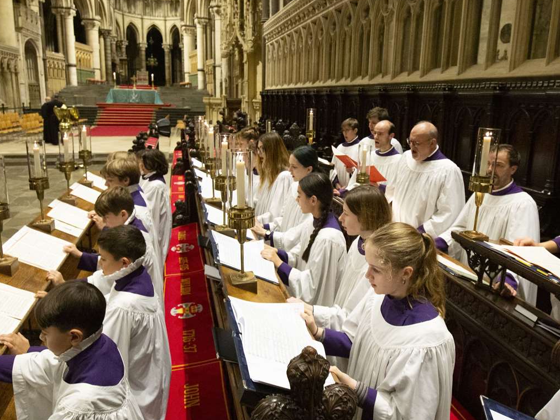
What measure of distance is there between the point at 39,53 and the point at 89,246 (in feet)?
87.9

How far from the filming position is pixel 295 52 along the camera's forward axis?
12181 mm

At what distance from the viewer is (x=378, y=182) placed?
4329 mm

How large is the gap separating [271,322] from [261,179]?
316 centimetres

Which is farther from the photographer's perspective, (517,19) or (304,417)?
(517,19)

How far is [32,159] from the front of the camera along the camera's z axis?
141 inches

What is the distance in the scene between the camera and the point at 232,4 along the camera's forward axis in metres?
17.4

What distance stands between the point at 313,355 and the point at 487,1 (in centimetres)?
580

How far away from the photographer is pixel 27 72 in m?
25.3

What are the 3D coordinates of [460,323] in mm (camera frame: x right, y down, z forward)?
(1205, 752, 2790)

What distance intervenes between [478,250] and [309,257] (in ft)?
3.47

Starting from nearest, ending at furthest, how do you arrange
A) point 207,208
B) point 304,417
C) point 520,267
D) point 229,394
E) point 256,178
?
point 304,417 < point 520,267 < point 229,394 < point 207,208 < point 256,178

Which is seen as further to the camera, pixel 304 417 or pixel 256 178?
pixel 256 178

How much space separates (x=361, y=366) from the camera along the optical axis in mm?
1823

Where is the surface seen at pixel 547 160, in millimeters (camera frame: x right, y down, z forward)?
(2667, -494, 4010)

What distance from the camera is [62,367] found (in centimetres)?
186

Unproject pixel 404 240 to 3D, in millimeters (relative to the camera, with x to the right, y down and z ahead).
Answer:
(474, 112, 1584)

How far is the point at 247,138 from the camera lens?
216 inches

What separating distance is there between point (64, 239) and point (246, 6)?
16156mm

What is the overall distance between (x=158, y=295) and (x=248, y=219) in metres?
1.05

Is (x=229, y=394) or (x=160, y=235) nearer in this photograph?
(x=229, y=394)

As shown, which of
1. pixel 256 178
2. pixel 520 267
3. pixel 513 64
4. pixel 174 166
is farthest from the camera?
pixel 174 166

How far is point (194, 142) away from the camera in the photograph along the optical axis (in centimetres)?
923
